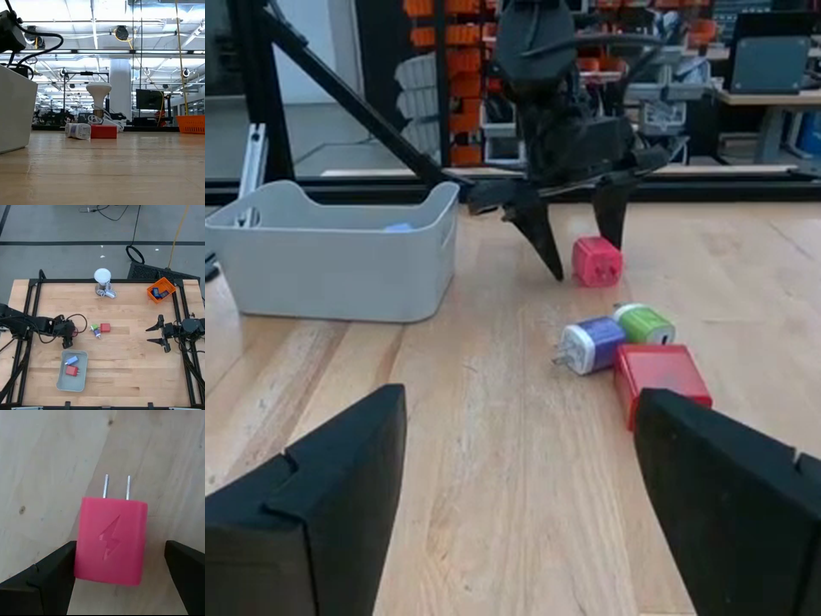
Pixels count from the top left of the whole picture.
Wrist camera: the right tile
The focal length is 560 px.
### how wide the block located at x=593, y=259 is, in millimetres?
I'd say 46 millimetres.

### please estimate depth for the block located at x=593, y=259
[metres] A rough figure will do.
0.50 metres or so.

